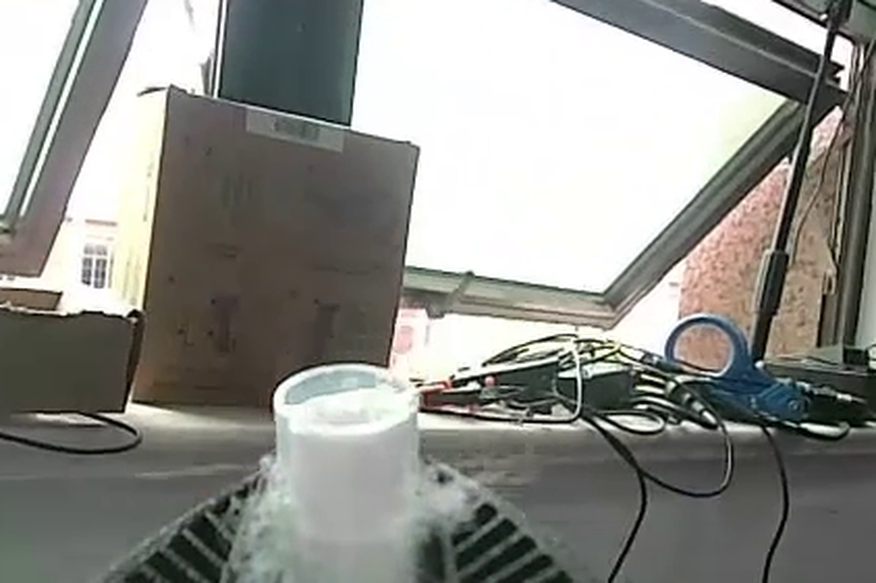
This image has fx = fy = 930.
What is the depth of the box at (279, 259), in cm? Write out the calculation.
Real size ~ 21.2 cm
Endpoints: (117, 239), (401, 275)
Apparent size = sqrt((401 - 117)**2 + (275 - 239)**2) = 286 px
Distance = focal length * real size / apparent size = 930 * 21.2 / 286 = 68.9 cm
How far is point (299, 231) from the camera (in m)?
0.670
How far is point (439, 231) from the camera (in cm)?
157.6
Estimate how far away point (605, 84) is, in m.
1.423
